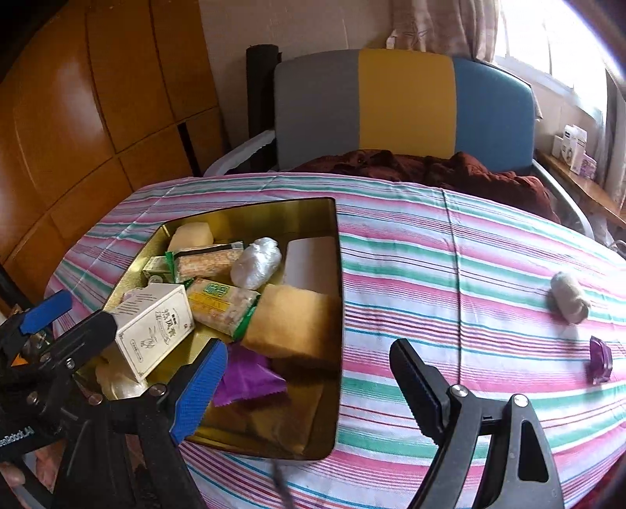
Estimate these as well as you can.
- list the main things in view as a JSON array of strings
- ["gold tray", "white box with printed text", "wrapped snack bars", "purple wrapper", "crumpled silver foil", "striped cloth", "chair", "dark red-brown fabric", "curtain", "window", "black and blue grippers"]
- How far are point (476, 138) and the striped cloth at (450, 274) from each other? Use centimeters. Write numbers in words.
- Seventy-nine centimetres.
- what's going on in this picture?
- Robot grippers reach over a table with a striped cloth, where a gold tray holds packaged snacks, a white box and wrappers, with a chair behind it.
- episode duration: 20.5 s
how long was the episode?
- 20.5 s
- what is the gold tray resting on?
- the striped cloth
